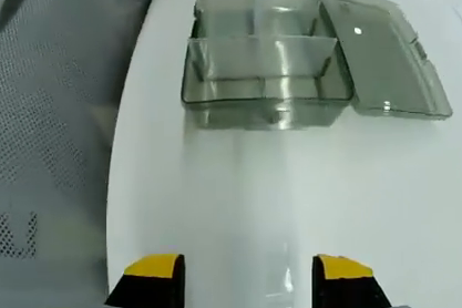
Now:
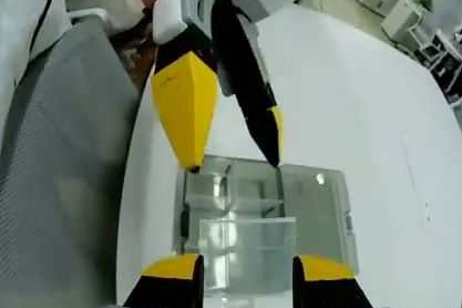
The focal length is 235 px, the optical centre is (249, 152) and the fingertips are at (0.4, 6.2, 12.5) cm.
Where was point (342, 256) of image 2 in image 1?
[421, 85]
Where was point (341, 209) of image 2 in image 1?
[406, 38]
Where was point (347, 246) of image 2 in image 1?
[426, 77]
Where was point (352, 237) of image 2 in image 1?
[431, 67]
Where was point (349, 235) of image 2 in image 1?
[425, 64]
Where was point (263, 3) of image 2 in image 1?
out of view
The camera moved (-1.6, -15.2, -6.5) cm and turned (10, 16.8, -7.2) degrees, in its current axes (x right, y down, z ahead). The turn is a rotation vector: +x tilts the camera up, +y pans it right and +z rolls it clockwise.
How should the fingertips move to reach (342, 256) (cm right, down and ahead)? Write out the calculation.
Same point in image 1: (421, 85)
Lens distortion: too large to triangulate
Depth: about 28.8 cm
Right of the camera: about 13.2 cm
Down from the camera: about 14.7 cm
From the fingertips = (right, down, depth) - fingertips = (13.2, 14.7, 28.8) - (0.4, 6.2, 12.5) = (12.8, 8.5, 16.3) cm
Between the fingers? no
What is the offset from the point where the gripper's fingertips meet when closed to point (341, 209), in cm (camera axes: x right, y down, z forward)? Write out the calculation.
Same point in image 1: (406, 38)
Lens distortion: too large to triangulate
Depth: about 32.0 cm
Right of the camera: about 13.7 cm
Down from the camera: about 8.6 cm
From the fingertips = (right, down, depth) - fingertips = (13.7, 8.6, 32.0) - (0.4, 6.2, 12.5) = (13.3, 2.4, 19.5) cm
Between the fingers? no
